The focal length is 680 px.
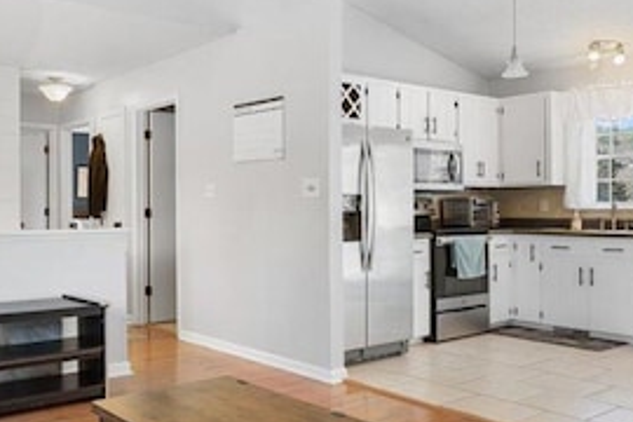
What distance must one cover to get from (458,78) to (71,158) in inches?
166

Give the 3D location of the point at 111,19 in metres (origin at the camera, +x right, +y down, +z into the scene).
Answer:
(-1.44, -1.33, 4.58)

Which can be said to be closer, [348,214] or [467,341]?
[348,214]

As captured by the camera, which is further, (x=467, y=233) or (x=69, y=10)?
(x=467, y=233)

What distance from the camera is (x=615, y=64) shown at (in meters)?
6.39

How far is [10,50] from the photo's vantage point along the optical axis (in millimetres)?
5186

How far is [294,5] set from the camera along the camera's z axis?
203 inches

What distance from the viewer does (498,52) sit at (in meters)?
6.69

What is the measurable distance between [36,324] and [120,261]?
0.75 m

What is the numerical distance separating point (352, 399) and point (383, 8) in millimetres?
3454

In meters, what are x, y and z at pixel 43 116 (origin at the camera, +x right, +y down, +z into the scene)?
(-3.12, -1.08, 7.41)

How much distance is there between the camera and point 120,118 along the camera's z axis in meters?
6.44

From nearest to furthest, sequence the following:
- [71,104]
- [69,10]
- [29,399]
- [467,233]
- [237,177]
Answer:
1. [29,399]
2. [69,10]
3. [237,177]
4. [467,233]
5. [71,104]

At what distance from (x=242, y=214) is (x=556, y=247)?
9.45 ft

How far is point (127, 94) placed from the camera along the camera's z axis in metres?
6.36

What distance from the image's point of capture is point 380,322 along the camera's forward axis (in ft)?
17.1

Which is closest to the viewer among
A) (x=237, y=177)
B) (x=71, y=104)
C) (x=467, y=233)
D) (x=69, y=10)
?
(x=69, y=10)

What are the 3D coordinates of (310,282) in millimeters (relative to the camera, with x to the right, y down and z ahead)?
(-65, 480, 4651)

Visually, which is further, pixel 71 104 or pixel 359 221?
pixel 71 104

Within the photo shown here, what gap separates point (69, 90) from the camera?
6079mm

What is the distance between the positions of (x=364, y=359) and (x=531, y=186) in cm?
285

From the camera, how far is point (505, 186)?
7060 millimetres

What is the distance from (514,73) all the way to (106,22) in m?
2.95
